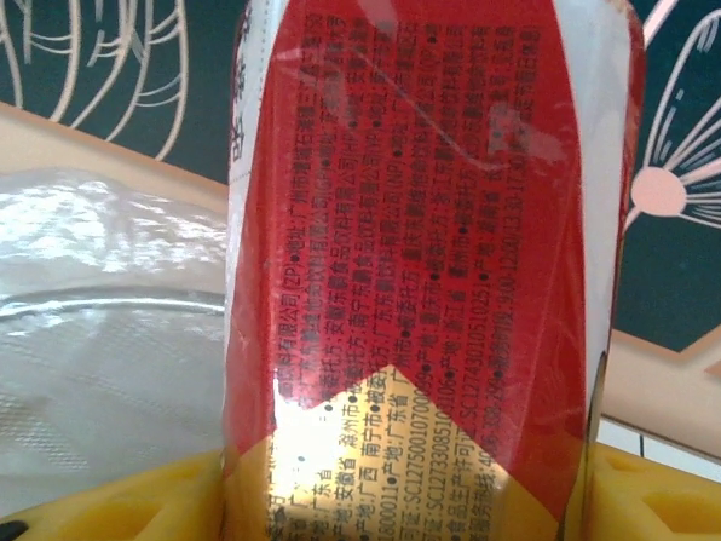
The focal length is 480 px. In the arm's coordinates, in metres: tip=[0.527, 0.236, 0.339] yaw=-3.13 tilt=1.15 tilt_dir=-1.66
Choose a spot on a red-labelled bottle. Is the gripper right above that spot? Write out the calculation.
Red-labelled bottle: pixel (424, 242)
Spot straight below the gripper: (397, 472)
Error right in the picture ≈ -0.007 m, ignoring height (the point only appears right of the landing spot because of the viewpoint)
Error up in the picture ≈ 0.014 m
Picture right, in the arm's axes = (cos(yaw), sin(yaw)) = (cos(-3.13), sin(-3.13)) = (-1.000, -0.012)
Picture up, in the arm's axes = (-sin(yaw), cos(yaw)) = (0.012, -1.000)
Move = error right * picture right + error up * picture up = -0.007 * (-1.000, -0.012) + 0.014 * (0.012, -1.000) = (0.007, -0.014) m
New position = tip + move = (0.527, 0.236) + (0.007, -0.014) = (0.534, 0.222) m
Length of the move = sqrt(0.007^2 + (-0.014)^2) = 0.016 m
Lined up (within 0.02 m)? 0.016 < 0.02, so yes
